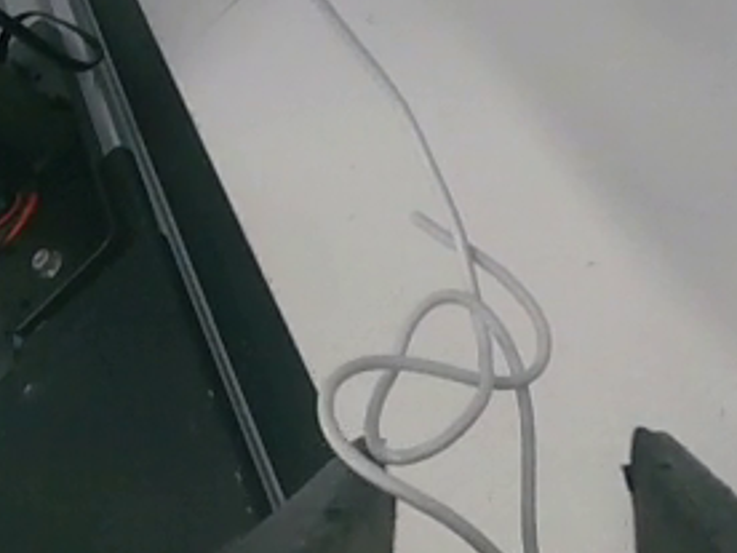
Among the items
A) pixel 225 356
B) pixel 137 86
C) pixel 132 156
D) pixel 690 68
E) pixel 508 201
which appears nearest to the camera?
pixel 690 68

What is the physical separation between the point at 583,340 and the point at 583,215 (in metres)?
0.043

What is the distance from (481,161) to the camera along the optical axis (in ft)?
1.176

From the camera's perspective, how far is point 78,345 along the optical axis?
448mm

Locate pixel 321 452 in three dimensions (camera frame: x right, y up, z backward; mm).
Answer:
(-15, -58, -347)

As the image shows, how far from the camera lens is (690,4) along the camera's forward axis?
33.2 centimetres

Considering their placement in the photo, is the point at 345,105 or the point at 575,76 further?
the point at 345,105

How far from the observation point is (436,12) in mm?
409

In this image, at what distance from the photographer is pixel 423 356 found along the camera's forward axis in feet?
1.107

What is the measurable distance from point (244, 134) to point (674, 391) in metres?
0.238

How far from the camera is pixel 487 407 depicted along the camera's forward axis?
312 millimetres

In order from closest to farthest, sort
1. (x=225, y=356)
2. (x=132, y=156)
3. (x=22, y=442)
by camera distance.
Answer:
(x=225, y=356) < (x=22, y=442) < (x=132, y=156)

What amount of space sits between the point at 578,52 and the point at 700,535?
0.277 metres

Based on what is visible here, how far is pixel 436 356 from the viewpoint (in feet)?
1.096

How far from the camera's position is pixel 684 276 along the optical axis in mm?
289

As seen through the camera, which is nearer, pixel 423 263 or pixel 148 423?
pixel 423 263

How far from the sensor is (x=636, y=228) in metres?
0.307

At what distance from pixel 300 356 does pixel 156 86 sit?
0.650 feet

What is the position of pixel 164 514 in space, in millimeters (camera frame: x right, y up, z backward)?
(-70, -83, -373)

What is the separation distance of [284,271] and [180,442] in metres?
0.072

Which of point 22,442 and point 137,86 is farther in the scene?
point 137,86

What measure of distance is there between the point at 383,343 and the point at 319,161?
0.309 ft

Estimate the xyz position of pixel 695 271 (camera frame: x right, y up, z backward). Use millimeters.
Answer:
(93, 2, -288)
